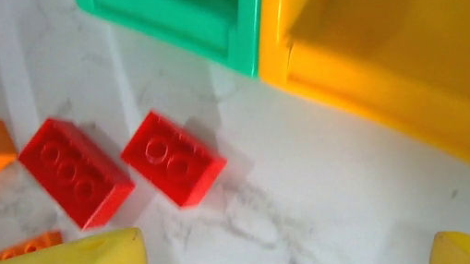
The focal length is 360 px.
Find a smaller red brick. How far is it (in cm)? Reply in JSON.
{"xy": [173, 158], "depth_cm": 19.2}
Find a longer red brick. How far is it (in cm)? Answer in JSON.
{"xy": [77, 172], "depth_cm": 20.4}
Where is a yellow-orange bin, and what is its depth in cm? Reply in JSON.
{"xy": [388, 97], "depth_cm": 15.6}
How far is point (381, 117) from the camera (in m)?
0.163
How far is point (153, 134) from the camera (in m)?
0.198
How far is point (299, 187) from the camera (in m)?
0.198
